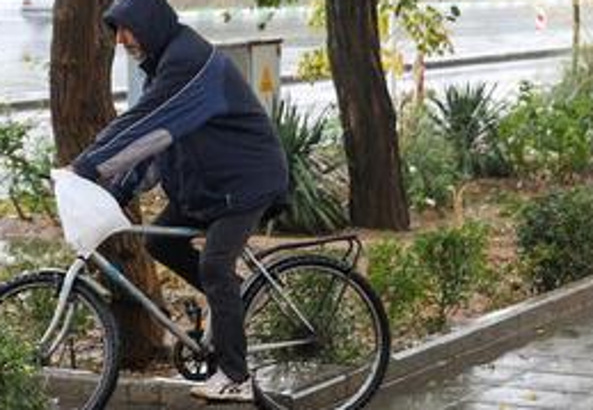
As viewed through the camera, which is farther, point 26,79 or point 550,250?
point 26,79

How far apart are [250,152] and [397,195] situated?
723 cm

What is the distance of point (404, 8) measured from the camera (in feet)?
54.9

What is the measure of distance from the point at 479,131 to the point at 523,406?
989 cm

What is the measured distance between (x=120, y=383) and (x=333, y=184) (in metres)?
7.00

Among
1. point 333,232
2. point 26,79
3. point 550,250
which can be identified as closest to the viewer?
point 550,250

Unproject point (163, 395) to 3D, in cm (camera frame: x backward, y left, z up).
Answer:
(-837, 56, -79)

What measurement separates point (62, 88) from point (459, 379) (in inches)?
88.3

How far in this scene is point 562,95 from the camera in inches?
838

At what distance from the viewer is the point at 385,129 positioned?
14.7 m

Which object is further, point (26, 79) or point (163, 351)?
point (26, 79)

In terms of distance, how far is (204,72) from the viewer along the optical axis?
7422mm

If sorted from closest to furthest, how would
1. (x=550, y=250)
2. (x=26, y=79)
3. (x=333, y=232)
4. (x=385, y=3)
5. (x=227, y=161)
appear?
(x=227, y=161)
(x=550, y=250)
(x=333, y=232)
(x=385, y=3)
(x=26, y=79)

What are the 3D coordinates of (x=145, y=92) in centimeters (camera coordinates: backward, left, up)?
(-746, 56, 42)

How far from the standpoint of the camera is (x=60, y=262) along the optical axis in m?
10.9

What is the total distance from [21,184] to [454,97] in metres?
4.95

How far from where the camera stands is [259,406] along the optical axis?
7990mm

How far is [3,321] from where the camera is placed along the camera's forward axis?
7.57 m

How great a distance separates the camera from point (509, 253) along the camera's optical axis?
13372 mm

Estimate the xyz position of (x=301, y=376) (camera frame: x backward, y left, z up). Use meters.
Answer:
(-8.33, -0.02, -0.71)

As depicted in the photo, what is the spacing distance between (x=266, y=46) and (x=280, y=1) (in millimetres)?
384

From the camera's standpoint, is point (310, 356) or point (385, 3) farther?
point (385, 3)

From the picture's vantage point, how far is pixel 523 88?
63.7ft
